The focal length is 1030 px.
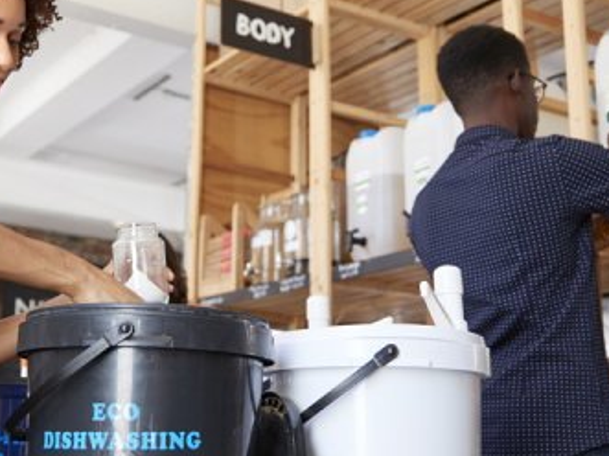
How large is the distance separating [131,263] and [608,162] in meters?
0.94

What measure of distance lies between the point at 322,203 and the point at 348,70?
1219 mm

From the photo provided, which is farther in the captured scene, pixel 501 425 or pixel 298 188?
pixel 298 188

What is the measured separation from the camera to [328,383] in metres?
1.07

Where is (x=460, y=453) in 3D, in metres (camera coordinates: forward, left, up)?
(1.08, -0.16, -0.24)

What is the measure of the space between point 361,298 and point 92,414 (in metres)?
2.60

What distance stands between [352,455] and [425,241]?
97 cm

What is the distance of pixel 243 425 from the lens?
38.6 inches

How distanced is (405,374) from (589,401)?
0.72 meters

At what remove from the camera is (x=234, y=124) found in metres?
4.30

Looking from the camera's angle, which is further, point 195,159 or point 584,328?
point 195,159

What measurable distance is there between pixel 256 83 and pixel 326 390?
11.0 ft

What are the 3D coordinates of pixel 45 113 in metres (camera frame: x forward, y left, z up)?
(7.81, 2.00, 0.89)

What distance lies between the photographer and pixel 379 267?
289cm

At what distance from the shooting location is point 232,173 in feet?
13.9

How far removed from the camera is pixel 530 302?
1.73 metres

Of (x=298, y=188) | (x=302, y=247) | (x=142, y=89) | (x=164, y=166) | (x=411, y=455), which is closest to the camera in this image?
(x=411, y=455)

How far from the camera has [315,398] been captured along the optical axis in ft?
3.56

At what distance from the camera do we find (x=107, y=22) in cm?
549

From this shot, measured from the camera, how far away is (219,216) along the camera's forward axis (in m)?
4.19

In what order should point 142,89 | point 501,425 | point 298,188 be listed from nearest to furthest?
point 501,425 → point 298,188 → point 142,89

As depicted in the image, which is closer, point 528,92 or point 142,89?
point 528,92

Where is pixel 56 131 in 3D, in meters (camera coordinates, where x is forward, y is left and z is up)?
(8.23, 2.01, 0.78)
